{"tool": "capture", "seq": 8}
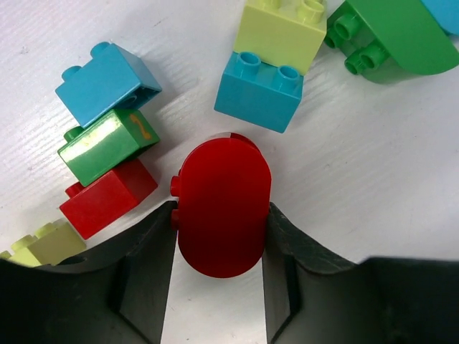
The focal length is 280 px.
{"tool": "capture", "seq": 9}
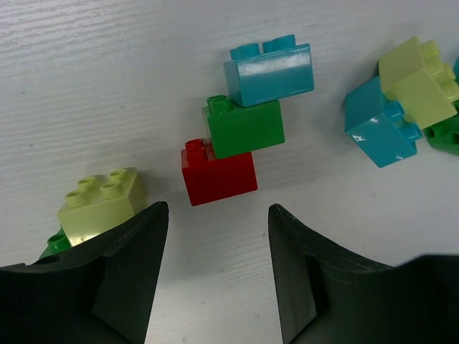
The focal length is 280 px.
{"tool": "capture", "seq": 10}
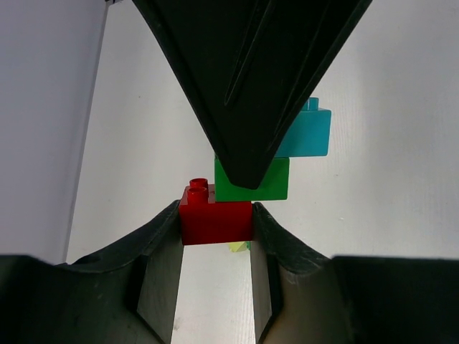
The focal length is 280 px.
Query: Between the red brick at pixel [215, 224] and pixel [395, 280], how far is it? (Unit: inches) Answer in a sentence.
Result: The actual distance between pixel [395, 280] and the red brick at pixel [215, 224] is close to 3.7 inches.
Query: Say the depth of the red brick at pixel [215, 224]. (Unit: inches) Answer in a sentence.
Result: The red brick at pixel [215, 224] has a depth from the camera of 4.9 inches.
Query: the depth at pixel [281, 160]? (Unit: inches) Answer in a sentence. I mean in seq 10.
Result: The range from the camera to pixel [281, 160] is 4.6 inches.
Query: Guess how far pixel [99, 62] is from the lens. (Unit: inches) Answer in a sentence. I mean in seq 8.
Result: From where the picture was taken, pixel [99, 62] is about 4.3 inches away.
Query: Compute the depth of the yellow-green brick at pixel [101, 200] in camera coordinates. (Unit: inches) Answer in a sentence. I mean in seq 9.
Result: The depth at the yellow-green brick at pixel [101, 200] is 4.8 inches.
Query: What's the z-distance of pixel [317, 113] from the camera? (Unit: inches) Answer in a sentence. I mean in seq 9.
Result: Pixel [317, 113] appears at a camera distance of 6.1 inches.
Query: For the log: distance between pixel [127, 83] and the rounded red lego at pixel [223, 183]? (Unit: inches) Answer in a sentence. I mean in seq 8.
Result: The direct distance between pixel [127, 83] and the rounded red lego at pixel [223, 183] works out to 2.2 inches.
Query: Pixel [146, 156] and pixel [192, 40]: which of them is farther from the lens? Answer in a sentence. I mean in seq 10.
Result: Measured from the camera, the farther of pixel [146, 156] and pixel [192, 40] is pixel [146, 156].
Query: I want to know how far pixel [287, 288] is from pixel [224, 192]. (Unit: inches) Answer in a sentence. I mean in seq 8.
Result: Pixel [287, 288] and pixel [224, 192] sit about 2.1 inches from each other.
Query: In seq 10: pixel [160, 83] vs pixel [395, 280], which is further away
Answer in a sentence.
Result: Of pixel [160, 83] and pixel [395, 280], the camera is farther from pixel [160, 83].
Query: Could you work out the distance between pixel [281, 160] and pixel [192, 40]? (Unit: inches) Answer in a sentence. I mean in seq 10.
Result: The vector from pixel [281, 160] to pixel [192, 40] has a length of 2.3 inches.
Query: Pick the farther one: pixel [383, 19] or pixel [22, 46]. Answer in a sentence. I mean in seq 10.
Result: As for pixel [383, 19] and pixel [22, 46], the farther away is pixel [22, 46].
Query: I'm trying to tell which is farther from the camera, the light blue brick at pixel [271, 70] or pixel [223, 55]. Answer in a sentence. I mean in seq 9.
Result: Of the light blue brick at pixel [271, 70] and pixel [223, 55], the one with the larger depth is pixel [223, 55].
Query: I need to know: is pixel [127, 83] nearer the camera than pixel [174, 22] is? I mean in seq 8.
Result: yes
